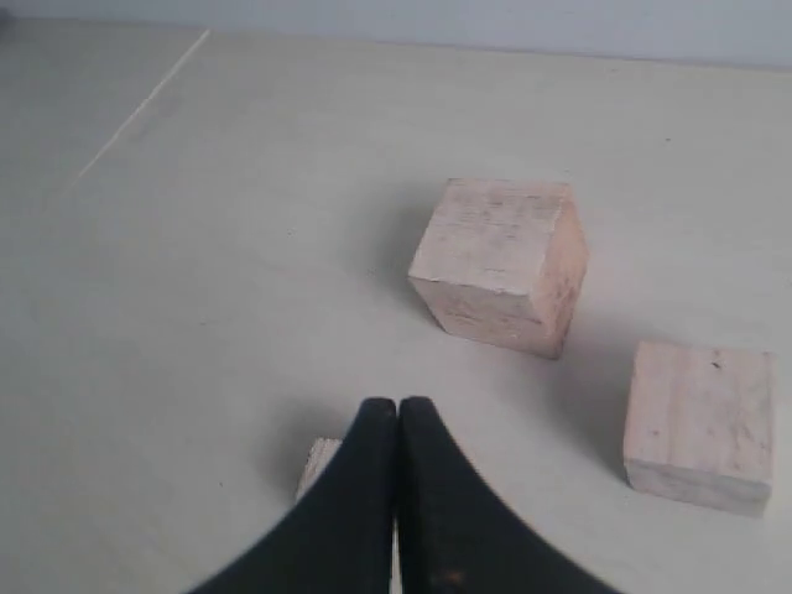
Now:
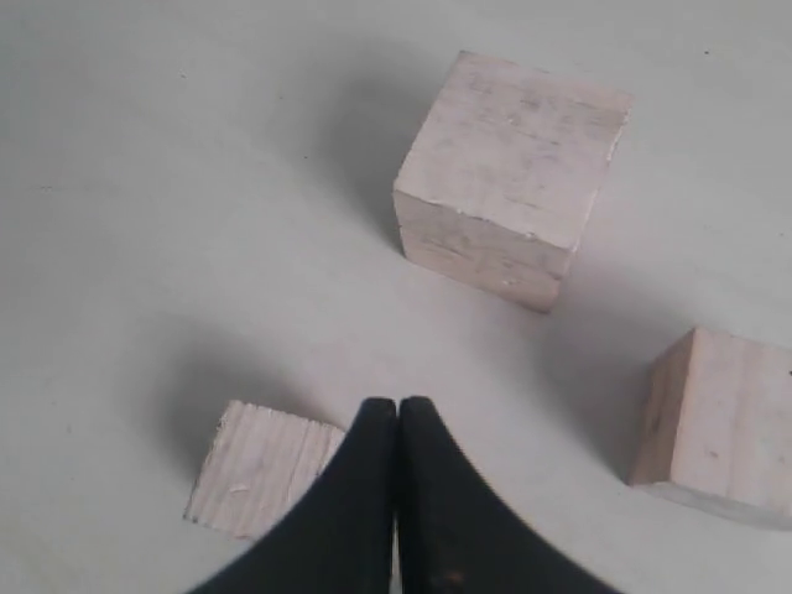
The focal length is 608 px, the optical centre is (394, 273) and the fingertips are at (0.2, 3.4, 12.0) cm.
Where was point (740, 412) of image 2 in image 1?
[675, 399]
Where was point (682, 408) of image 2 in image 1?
[629, 403]
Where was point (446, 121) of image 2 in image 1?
[440, 226]
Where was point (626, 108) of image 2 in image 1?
[562, 193]
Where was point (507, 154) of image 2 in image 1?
[482, 239]
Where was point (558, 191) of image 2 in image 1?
[518, 257]
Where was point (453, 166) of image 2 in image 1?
[446, 254]
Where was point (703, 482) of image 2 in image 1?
[648, 454]
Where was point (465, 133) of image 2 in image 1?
[454, 230]
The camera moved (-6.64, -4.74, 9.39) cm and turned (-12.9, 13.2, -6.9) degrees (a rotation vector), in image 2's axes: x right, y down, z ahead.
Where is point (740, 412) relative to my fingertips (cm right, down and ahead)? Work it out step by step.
In image 1: (675, 399)
Lens distortion: small
With the camera's turn undone = (675, 399) rotated by (12.9, -13.2, 6.9) degrees = (507, 278)
Disparity in x = 507 − 740 = -233 px
Pixels from centre = 507 − 394 = 113 px
Depth = (focal length × move right − pixels from centre × move ahead) / disparity = (608 × (-6.64) − 113 × 9.39) / (-233) = (-4037.12 − 1061.07) / (-233) = -5098.19 / (-233) = 21.9 cm
Right of the camera ≈ 12.3 cm
Down from the camera ≈ 5.0 cm
Offset = (right, down, depth) − fingertips = (12.3, 5.0, 21.9) − (0.2, 3.4, 12.0) = (12.1, 1.6, 9.9) cm
Between the fingers? no
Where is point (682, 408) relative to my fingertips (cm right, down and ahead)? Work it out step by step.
In image 1: (629, 403)
Lens distortion: small
With the camera's turn undone = (629, 403) rotated by (12.9, -13.2, 6.9) degrees = (467, 278)
Disparity in x = 467 − 682 = -215 px
Pixels from centre = 467 − 394 = 73 px
Depth = (focal length × move right − pixels from centre × move ahead) / disparity = (608 × (-6.64) − 73 × 9.39) / (-215) = (-4037.12 − 685.47) / (-215) = -4722.59 / (-215) = 22.0 cm
Right of the camera = (x − centre x) × depth / focal length = (682 − 394) × 22.0 / 608 = 10.4 cm
Down from the camera = (y − centre y) × depth / focal length = (408 − 273) × 22.0 / 608 = 4.9 cm
Offset = (right, down, depth) − fingertips = (10.4, 4.9, 22.0) − (0.2, 3.4, 12.0) = (10.2, 1.5, 10.0) cm
Between the fingers? no
